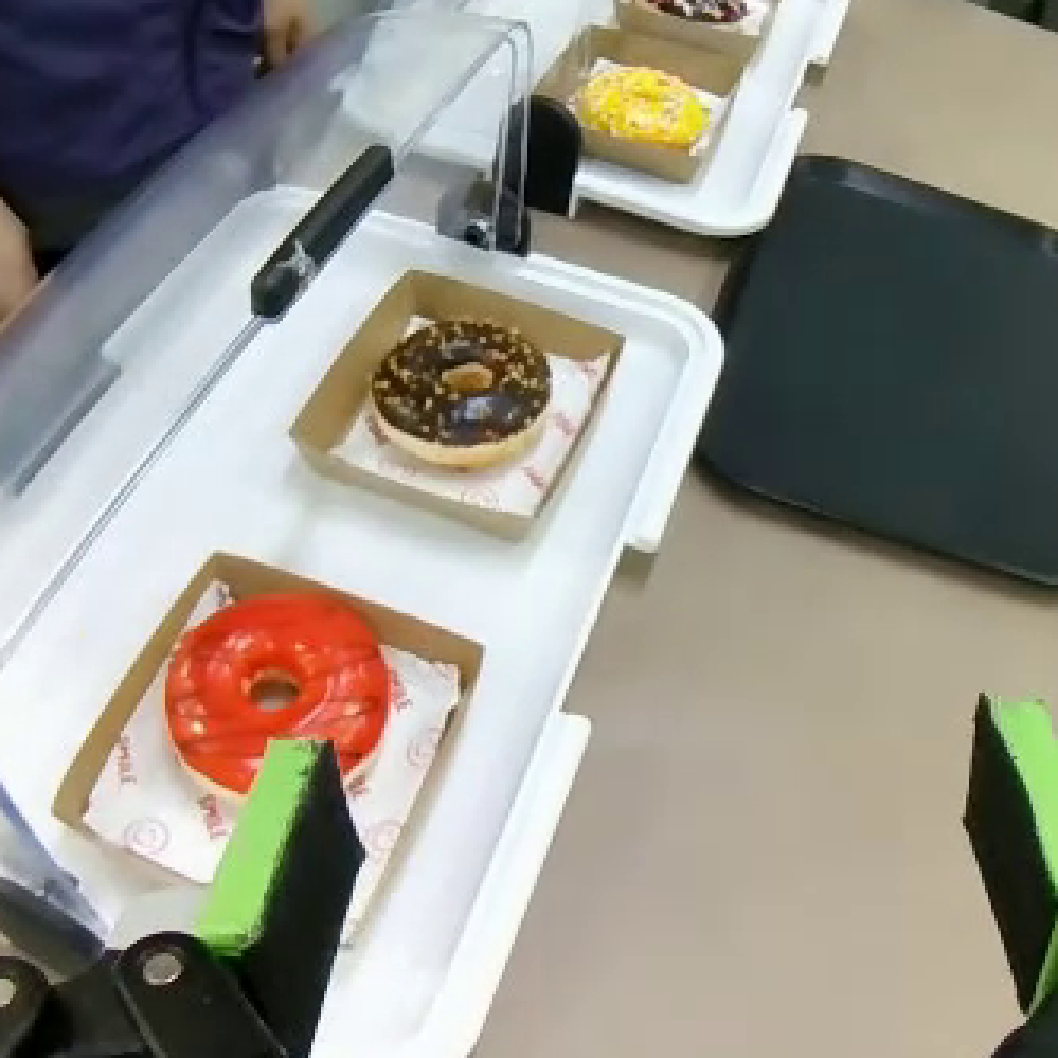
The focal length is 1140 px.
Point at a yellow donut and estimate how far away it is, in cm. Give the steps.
Location: (646, 106)
Opposite edges: (580, 94), (706, 115)
Size in pixels = √((706 − 580)² + (115 − 94)²) = 128 px
Actual size ≈ 9.0 cm
Distance = focal length × actual size / size in pixels = 1140 × 9.0 / 128 = 80.2 cm
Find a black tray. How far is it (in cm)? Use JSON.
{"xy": [922, 392], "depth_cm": 67.9}
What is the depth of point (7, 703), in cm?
44.3
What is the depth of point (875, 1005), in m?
0.42
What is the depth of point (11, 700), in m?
0.45
